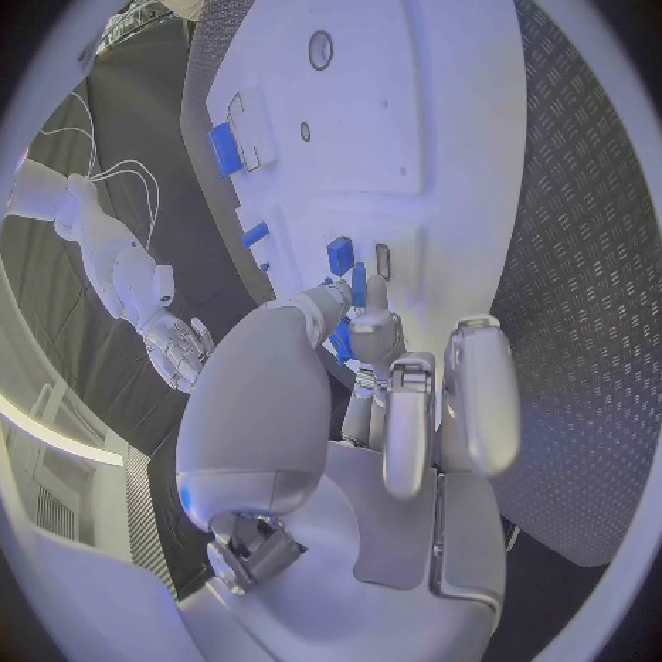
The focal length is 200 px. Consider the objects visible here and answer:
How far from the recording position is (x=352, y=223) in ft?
0.451

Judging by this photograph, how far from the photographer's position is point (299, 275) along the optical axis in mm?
265

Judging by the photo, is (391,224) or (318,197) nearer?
(391,224)

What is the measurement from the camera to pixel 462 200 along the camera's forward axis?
0.248 feet

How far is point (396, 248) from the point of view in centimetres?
11.8

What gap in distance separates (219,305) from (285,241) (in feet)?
3.577

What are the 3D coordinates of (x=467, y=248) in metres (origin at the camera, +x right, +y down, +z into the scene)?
(0.075, -0.037, 0.087)

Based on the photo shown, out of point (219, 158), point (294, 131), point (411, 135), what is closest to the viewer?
point (411, 135)

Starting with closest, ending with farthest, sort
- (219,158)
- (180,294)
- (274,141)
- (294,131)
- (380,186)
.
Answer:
(380,186) < (294,131) < (274,141) < (219,158) < (180,294)

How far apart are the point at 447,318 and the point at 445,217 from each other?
5.8 cm

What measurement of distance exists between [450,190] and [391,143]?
3.6 cm

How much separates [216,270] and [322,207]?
1.106 metres

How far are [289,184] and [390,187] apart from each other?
0.117m

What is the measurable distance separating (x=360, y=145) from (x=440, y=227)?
6.0 centimetres

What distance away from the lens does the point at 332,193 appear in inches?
5.51

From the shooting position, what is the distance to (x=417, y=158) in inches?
2.99

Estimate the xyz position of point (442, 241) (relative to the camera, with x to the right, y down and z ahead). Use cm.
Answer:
(6.5, -4.2, 9.7)

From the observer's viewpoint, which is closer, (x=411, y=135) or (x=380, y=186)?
(x=411, y=135)

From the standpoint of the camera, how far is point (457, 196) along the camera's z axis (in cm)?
7.7

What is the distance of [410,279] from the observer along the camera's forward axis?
12.2cm

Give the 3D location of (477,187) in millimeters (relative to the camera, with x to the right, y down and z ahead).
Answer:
(69, -55, 67)

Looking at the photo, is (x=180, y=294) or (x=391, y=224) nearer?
(x=391, y=224)

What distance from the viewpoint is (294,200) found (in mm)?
182
